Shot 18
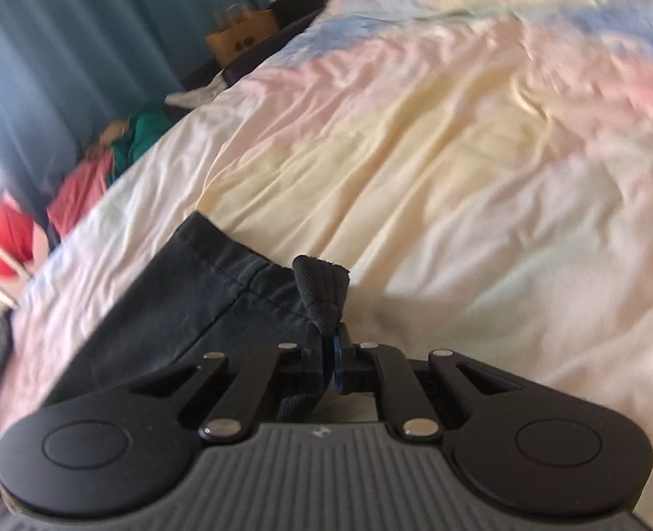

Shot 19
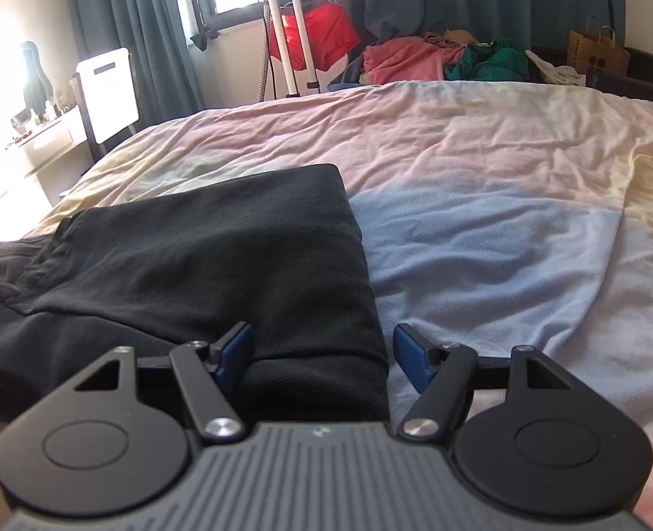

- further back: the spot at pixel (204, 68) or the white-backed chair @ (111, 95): spot at pixel (204, 68)
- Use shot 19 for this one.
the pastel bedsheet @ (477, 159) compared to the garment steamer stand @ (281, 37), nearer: pastel bedsheet
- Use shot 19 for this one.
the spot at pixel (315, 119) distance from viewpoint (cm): 50
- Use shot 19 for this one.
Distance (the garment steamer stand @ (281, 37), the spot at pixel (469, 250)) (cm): 107
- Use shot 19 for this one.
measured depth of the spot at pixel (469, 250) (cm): 24
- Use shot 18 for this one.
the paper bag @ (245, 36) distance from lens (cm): 121
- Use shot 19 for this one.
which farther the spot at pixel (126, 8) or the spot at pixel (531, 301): spot at pixel (126, 8)
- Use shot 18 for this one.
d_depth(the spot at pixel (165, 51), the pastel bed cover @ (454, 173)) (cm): 101
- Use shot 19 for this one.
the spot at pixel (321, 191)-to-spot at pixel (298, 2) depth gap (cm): 74
